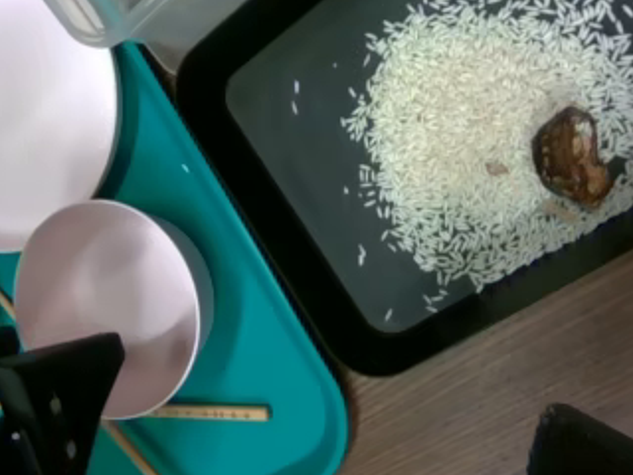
[request] What distance separates point column 14, row 149 from the camera, in centimetres?
[reply] 39
[request] Of point column 200, row 460 and point column 513, row 119, which sits deeper in the scene?
[reply] point column 200, row 460
[request] Length of the straight line joining point column 200, row 460 and point column 186, row 446, in centimetres?
[reply] 1
[request] Is the separation between point column 186, row 446 and the camera under 80 cm?
[reply] Yes
[request] Estimate depth: point column 270, row 149. (Unit: centimetres)
[reply] 35
[request] Report the depth value at point column 137, row 396. (Unit: centimetres)
[reply] 35
